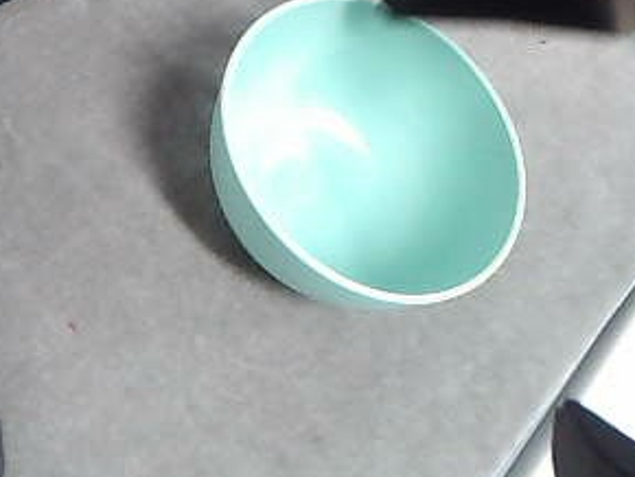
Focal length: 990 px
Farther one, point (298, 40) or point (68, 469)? Point (298, 40).
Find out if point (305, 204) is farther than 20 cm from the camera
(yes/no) Yes.
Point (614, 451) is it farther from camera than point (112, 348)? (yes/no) No.
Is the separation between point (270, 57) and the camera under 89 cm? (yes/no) Yes.
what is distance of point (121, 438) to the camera ~32.5 cm.
